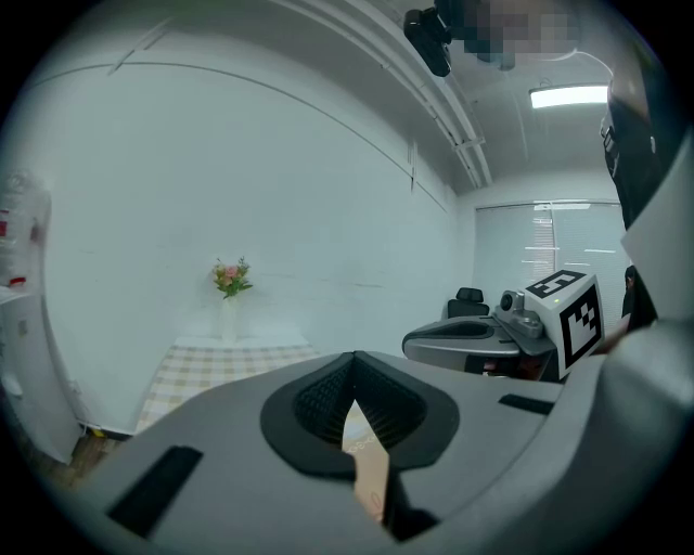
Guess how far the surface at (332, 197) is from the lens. about 37.9in
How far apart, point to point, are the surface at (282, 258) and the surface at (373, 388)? about 31.9in
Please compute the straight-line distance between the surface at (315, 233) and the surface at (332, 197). about 10.5in
